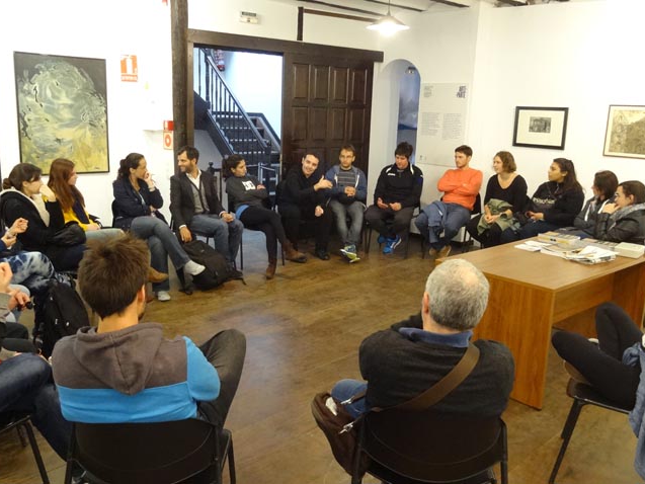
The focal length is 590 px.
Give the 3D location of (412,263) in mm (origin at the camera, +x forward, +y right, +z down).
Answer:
(6292, 958, 232)

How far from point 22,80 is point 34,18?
0.53 meters

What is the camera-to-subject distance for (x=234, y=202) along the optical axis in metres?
5.88

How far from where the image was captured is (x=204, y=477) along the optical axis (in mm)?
1850

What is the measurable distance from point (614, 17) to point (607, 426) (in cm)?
436

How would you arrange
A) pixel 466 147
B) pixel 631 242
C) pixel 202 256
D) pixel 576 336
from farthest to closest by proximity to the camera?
pixel 466 147
pixel 202 256
pixel 631 242
pixel 576 336

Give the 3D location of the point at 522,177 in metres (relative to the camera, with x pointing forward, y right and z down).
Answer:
(6.47, 2.18, -0.70)

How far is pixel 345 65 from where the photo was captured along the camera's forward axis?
287 inches

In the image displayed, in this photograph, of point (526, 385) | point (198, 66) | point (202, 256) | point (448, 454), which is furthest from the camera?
point (198, 66)

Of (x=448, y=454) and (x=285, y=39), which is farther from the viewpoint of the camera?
(x=285, y=39)

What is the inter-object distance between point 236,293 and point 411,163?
297 centimetres

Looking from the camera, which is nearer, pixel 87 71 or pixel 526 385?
pixel 526 385

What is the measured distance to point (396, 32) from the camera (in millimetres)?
7448

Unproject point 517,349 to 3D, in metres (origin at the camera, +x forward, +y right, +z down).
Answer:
(3.26, 1.07, 0.59)

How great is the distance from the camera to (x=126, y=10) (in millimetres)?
5471

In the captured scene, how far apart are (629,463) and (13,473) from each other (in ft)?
9.07

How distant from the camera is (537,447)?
113 inches

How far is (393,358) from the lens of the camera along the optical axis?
5.78 ft

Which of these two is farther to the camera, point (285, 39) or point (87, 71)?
point (285, 39)

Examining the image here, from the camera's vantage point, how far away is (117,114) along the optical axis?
560cm

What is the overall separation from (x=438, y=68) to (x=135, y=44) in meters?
3.50

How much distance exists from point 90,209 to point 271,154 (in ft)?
14.4

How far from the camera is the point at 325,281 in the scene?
18.0 ft
